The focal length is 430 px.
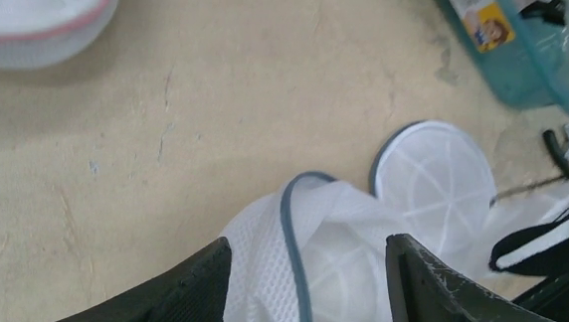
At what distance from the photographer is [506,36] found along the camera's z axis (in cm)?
39.1

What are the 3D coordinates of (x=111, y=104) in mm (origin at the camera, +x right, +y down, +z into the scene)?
(-114, -38, 304)

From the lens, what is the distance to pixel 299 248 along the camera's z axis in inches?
9.66

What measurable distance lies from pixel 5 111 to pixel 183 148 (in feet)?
0.345

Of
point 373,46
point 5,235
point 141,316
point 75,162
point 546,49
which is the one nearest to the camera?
point 141,316

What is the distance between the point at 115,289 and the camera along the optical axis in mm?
283

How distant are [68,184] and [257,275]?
0.144m

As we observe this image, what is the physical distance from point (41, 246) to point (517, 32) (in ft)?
1.328

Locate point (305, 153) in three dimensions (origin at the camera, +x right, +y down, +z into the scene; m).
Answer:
(0.019, -0.006, 0.354)

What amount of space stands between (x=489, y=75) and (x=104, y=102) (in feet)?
1.232

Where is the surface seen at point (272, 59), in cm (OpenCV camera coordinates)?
(-0.9, -8.4, 35.8)

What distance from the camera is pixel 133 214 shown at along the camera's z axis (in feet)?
0.970

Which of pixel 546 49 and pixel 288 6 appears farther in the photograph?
pixel 546 49

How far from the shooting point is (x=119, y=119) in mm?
303

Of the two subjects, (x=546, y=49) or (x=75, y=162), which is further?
(x=546, y=49)

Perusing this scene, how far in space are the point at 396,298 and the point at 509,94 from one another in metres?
0.392

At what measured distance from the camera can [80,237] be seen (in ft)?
0.922

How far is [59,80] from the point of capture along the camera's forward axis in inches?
11.58

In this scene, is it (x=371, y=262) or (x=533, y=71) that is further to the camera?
(x=533, y=71)

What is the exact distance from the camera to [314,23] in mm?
382

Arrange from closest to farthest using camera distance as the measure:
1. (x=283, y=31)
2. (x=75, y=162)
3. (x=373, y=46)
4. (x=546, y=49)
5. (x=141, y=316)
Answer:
(x=141, y=316) < (x=75, y=162) < (x=283, y=31) < (x=373, y=46) < (x=546, y=49)

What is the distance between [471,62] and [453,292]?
42.5cm

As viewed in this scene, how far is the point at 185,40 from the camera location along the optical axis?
13.08 inches
